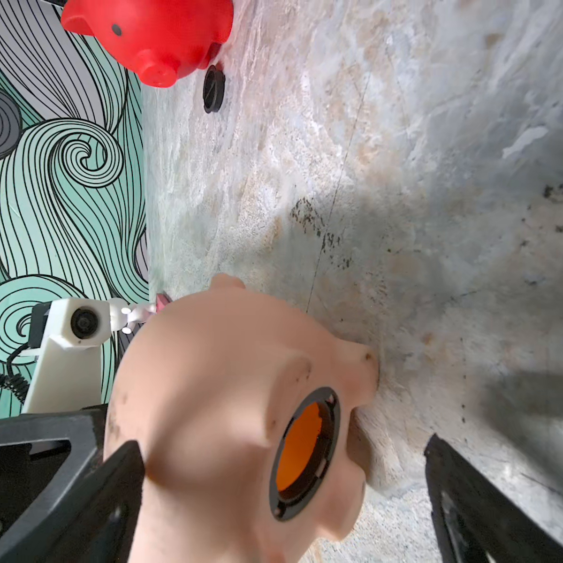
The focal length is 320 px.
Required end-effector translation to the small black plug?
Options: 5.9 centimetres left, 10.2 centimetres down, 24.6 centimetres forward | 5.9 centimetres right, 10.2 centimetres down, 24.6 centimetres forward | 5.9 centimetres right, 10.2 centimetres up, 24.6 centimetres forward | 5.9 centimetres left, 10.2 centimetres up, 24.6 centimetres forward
5.9 centimetres left, 10.2 centimetres up, 24.6 centimetres forward
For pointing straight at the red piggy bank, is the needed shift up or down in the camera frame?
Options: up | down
up
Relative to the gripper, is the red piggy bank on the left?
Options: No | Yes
Yes
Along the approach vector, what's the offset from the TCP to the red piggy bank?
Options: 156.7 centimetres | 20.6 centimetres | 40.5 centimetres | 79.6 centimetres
20.6 centimetres
